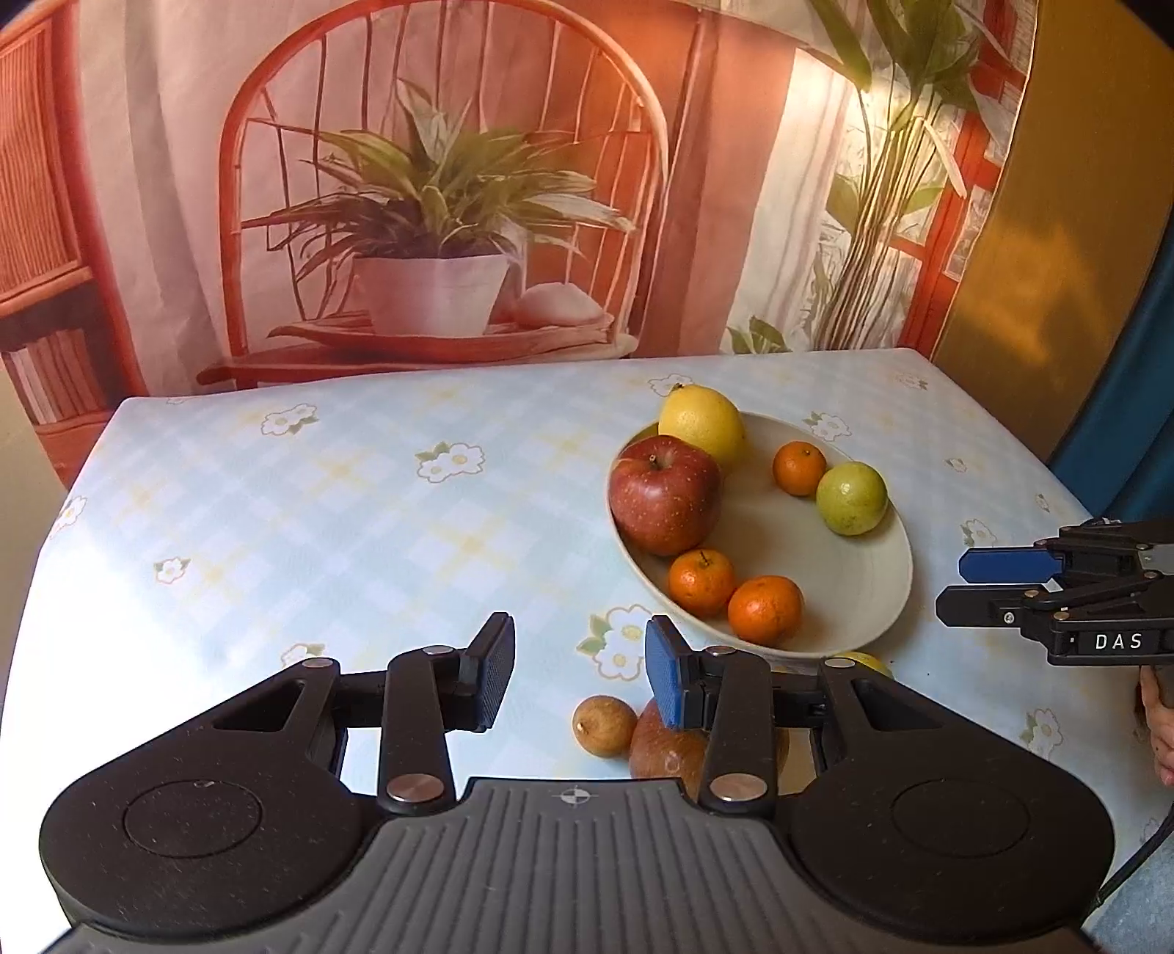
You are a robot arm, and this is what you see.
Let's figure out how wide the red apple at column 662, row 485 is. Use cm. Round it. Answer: ~6cm
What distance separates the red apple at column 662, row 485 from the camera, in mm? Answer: ~266mm
